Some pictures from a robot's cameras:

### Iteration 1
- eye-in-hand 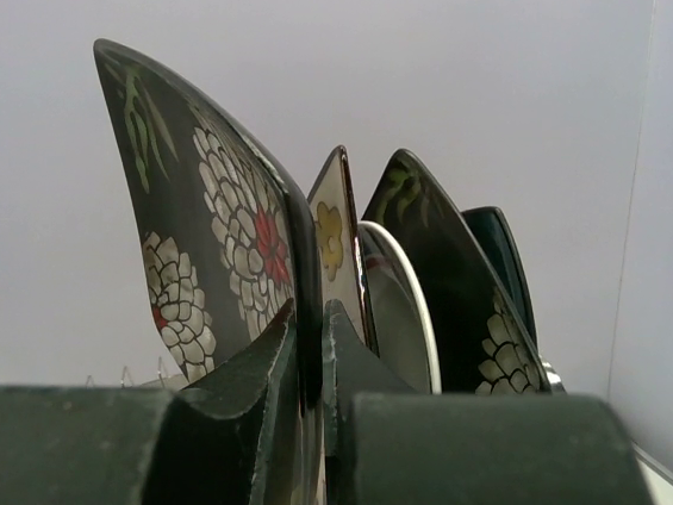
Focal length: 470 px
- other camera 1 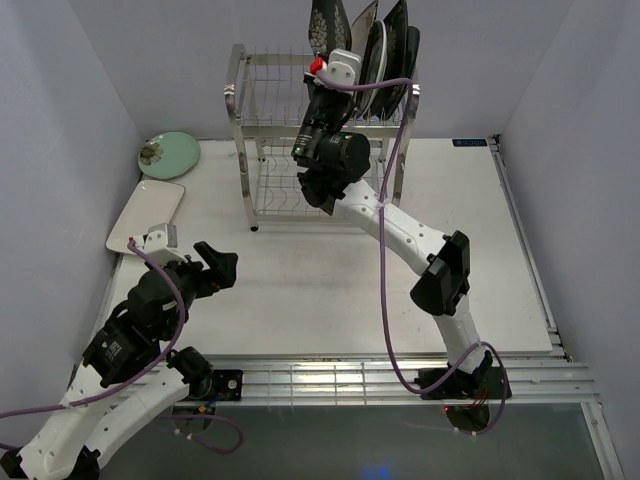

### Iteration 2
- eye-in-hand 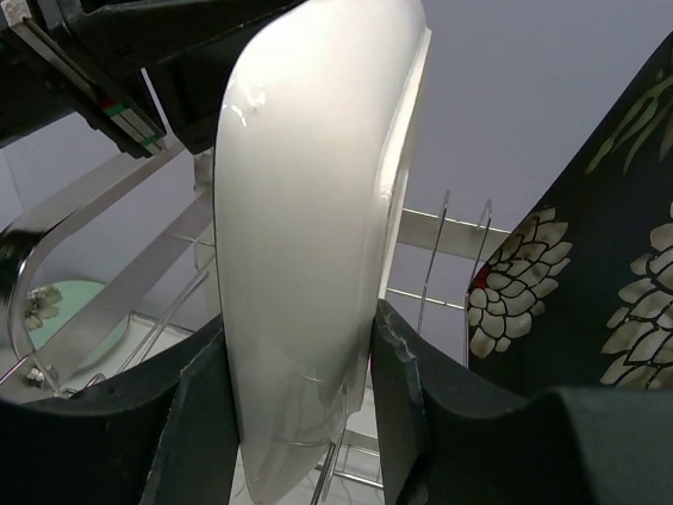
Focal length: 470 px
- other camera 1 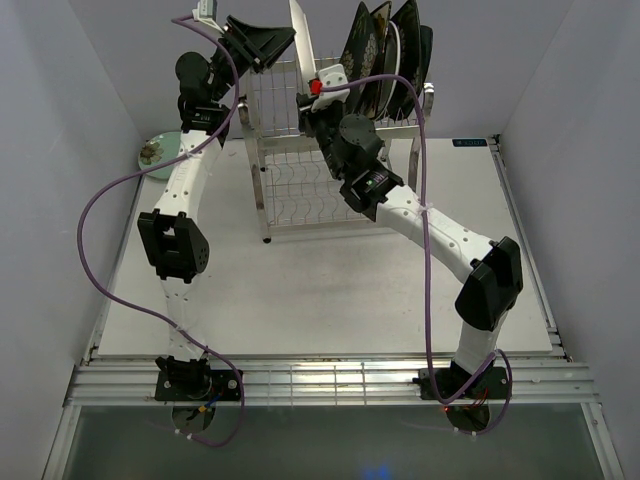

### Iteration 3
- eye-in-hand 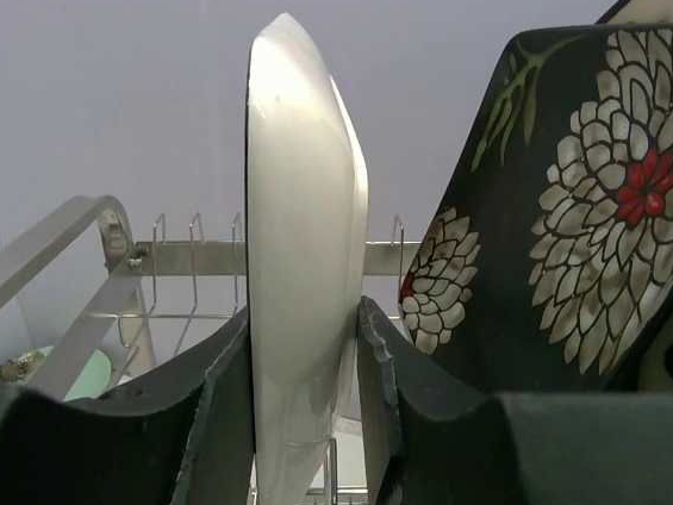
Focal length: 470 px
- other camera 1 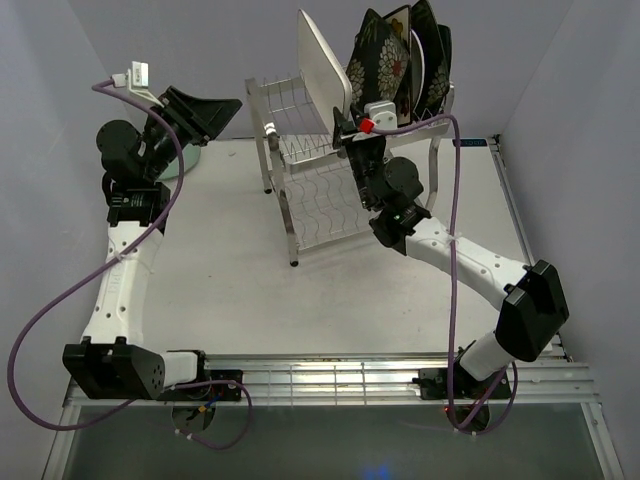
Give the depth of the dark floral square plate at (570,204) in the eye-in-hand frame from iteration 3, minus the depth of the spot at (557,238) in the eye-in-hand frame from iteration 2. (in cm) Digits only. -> -4.8
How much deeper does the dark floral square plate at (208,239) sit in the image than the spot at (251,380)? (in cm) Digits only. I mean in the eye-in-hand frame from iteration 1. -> 13.6
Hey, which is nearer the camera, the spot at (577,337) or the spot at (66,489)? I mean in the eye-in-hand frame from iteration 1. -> spot at (66,489)
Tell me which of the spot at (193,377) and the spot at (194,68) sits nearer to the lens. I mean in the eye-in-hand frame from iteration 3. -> spot at (193,377)
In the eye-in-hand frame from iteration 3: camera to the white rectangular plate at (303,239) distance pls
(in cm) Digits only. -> 10.4
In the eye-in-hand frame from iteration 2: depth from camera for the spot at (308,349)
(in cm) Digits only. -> 10.7
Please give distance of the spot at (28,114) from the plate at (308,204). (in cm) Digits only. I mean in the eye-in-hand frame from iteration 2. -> 13.1
